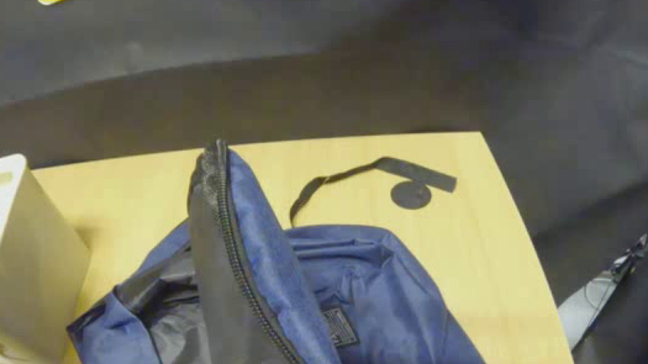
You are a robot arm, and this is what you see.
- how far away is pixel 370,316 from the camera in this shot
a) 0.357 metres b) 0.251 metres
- a
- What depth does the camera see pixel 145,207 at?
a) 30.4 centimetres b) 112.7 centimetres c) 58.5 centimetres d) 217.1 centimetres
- c
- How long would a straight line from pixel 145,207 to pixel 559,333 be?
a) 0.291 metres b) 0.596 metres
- b
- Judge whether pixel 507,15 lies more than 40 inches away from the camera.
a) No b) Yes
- a
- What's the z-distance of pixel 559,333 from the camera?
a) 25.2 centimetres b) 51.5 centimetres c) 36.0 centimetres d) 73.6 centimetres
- c
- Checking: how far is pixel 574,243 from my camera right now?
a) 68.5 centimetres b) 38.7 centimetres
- a
